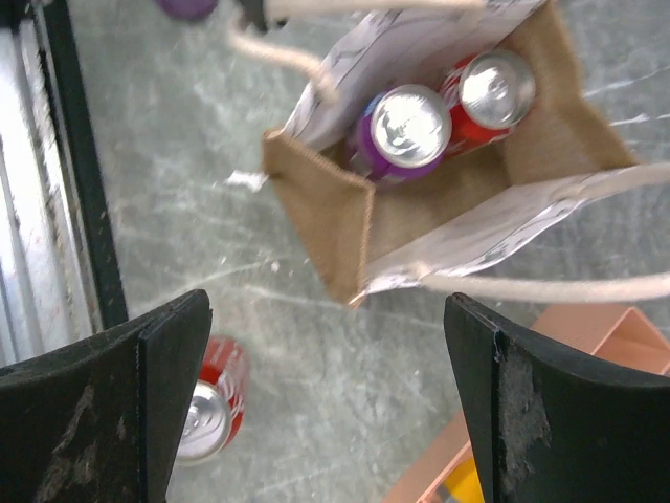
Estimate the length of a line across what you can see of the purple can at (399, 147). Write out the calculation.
True size ≈ 6.4 cm
Opposite edges: (399, 86), (399, 181)
Apparent size = 181 - 86 = 95 px
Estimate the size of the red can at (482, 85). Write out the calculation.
True size ≈ 6.0 cm
Opposite edges: (475, 54), (496, 140)
Apparent size = sqrt((496 - 475)^2 + (140 - 54)^2) = 89 px
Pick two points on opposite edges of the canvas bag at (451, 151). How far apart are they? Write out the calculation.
True size ≈ 22.8 cm
Opposite edges: (264, 154), (627, 149)
Apparent size = sqrt((627 - 264)^2 + (154 - 149)^2) = 363 px
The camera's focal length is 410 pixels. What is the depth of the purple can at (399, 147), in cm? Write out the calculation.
Distance from the camera = focal length * true size / apparent size = 410 * 6.4 / 95 = 27.6 cm
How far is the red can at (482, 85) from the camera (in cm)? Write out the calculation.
Distance from the camera = focal length * true size / apparent size = 410 * 6.0 / 89 = 27.6 cm
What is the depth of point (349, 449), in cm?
39.4
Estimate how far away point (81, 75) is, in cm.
35.3
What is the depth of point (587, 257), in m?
0.429
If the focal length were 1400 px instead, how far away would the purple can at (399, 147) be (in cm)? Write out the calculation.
Distance from the camera = focal length * true size / apparent size = 1400 * 6.4 / 95 = 94.3 cm
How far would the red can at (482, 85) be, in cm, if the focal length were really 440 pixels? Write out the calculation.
Distance from the camera = focal length * true size / apparent size = 440 * 6.0 / 89 = 29.7 cm
